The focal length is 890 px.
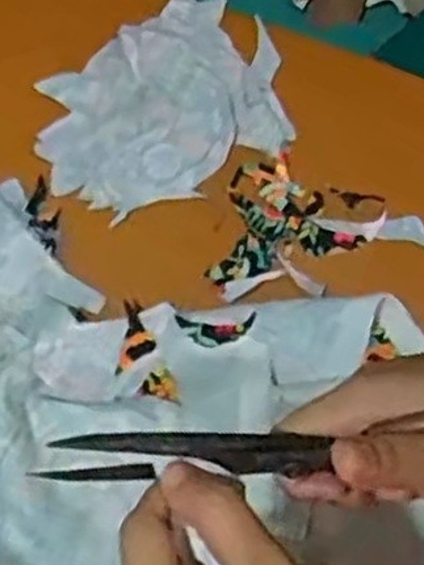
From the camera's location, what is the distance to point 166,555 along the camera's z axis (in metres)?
0.319

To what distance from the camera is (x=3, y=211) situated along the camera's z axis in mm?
635

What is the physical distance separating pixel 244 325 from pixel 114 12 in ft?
0.908

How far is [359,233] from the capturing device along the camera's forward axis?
59.7cm

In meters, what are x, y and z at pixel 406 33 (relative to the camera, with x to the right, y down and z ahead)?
(0.167, -0.215, 0.739)

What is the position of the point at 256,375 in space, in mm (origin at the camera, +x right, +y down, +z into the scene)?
(28, 56, 566)

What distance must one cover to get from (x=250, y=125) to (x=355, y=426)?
1.080ft

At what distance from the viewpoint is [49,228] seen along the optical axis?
0.630 m

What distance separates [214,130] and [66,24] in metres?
0.162

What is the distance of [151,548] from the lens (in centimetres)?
31.9

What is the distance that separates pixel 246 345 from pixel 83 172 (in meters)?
0.173

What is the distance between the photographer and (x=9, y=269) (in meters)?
0.615

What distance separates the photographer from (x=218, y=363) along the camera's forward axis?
1.884ft

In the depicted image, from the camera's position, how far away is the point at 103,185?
0.629 m

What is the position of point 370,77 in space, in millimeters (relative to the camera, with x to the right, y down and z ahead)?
(120, -154, 655)

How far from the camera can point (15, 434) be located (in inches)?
22.24
